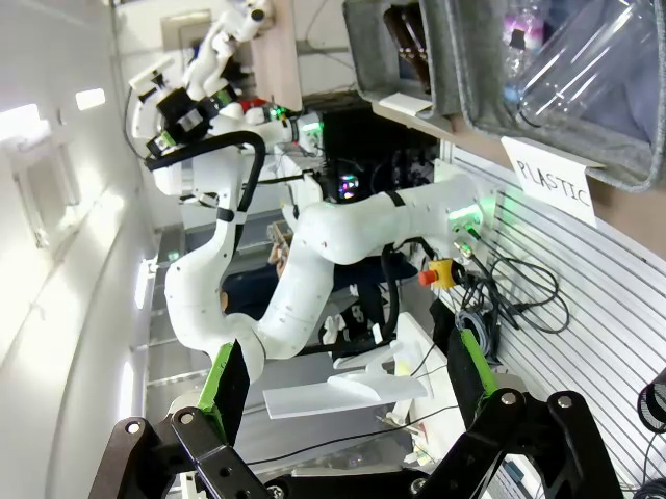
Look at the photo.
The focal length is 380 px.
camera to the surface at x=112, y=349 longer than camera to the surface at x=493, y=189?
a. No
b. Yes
b.
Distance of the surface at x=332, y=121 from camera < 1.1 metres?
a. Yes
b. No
b.
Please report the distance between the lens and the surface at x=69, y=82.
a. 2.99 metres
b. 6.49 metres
a.
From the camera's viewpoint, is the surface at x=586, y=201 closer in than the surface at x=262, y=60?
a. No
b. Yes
b.
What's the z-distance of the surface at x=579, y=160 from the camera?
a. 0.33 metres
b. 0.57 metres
a.
